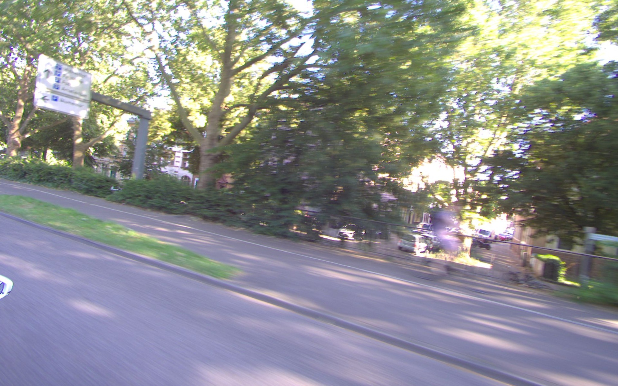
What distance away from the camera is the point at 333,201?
33.4 feet

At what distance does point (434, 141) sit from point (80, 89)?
47.7 feet

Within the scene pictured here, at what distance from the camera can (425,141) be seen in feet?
36.2

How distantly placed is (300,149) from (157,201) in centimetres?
702

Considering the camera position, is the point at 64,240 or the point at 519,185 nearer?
the point at 64,240

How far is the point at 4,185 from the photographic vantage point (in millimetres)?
18606

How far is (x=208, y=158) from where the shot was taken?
13.5 metres

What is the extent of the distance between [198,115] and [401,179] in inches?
825

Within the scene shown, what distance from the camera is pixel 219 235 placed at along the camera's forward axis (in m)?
9.64

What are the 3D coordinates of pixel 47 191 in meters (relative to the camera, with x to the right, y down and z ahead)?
(-14.06, -0.51, 17.01)

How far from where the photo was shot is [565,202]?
1854 cm

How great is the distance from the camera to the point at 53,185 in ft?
64.5

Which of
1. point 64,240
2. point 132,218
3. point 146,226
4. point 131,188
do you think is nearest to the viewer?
point 64,240

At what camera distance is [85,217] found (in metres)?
9.91

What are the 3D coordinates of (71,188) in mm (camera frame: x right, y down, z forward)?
(-14089, -744, 18765)

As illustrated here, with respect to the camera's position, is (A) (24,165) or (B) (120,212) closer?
(B) (120,212)

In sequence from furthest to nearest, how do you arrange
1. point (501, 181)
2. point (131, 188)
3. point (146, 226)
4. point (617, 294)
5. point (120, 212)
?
1. point (501, 181)
2. point (131, 188)
3. point (120, 212)
4. point (146, 226)
5. point (617, 294)

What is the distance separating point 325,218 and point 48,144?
45598 mm

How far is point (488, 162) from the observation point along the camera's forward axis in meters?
19.3

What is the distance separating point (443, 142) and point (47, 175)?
22762 mm

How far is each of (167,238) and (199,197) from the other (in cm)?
464

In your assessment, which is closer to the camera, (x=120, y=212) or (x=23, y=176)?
(x=120, y=212)

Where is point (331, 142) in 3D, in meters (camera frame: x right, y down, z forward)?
(0.58, -1.57, 8.74)
